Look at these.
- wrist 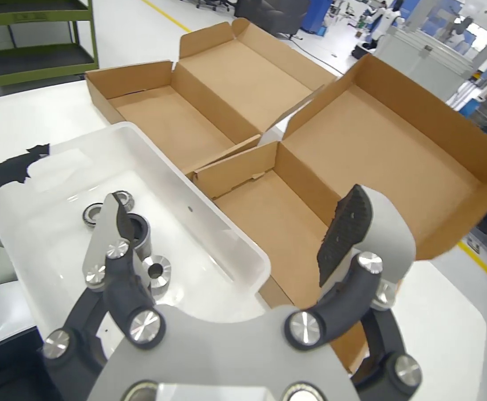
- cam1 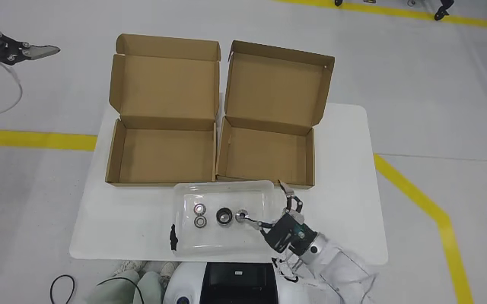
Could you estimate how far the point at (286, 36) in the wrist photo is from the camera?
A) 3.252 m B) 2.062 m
A)
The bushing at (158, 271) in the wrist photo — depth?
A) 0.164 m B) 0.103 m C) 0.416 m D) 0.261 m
D)
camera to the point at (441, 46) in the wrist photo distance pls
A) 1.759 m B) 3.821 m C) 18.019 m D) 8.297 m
A)
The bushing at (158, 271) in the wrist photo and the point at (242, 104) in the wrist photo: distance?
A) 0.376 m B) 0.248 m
A)
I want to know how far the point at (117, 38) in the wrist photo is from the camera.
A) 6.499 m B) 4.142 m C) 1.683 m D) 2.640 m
C)
